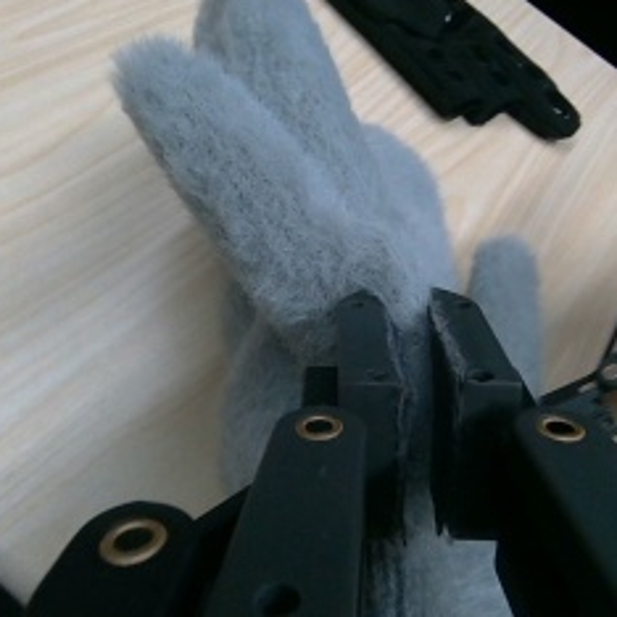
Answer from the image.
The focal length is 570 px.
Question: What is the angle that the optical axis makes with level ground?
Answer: 57°

